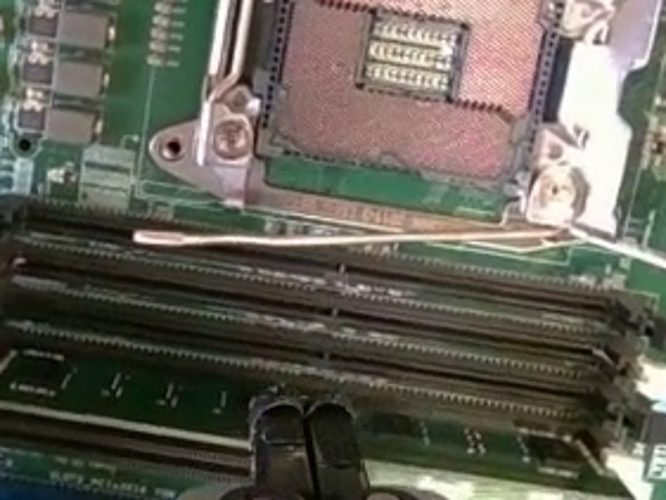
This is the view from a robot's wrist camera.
Along the viewing direction, how far away is pixel (27, 209)? [cm] A rough figure will do.
Answer: 19
Please report the distance between the lens and pixel (551, 72). [cm] A rough figure will do.
Answer: 20
Is the gap between the camera and pixel (427, 290) smaller than 40 centimetres?
Answer: Yes.
Depth of pixel (167, 122) from the viewer? [cm] A rough figure will do.
Answer: 20
